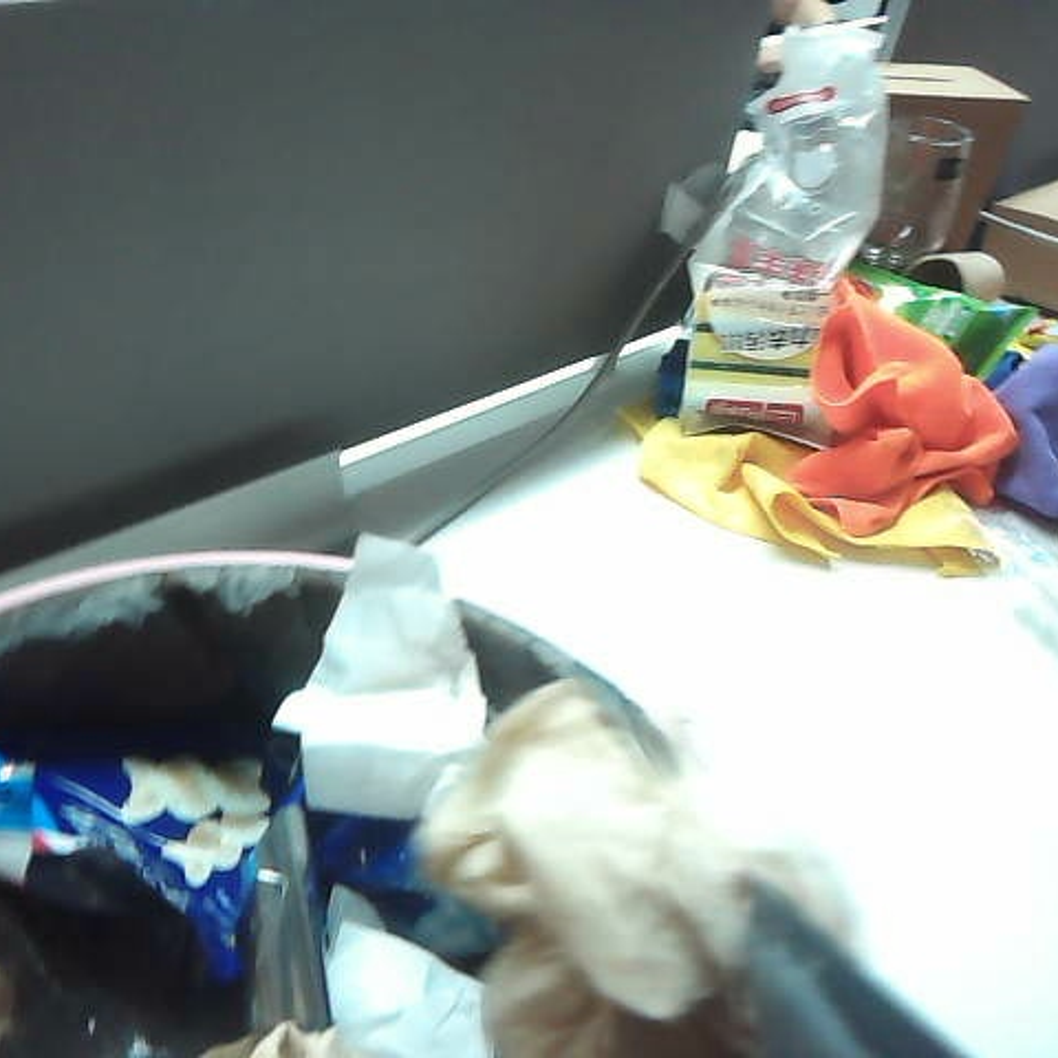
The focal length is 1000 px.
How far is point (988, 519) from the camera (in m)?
0.746
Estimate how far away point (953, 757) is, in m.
0.581
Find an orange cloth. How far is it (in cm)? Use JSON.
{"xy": [918, 424], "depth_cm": 72.7}
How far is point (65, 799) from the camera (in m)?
0.208
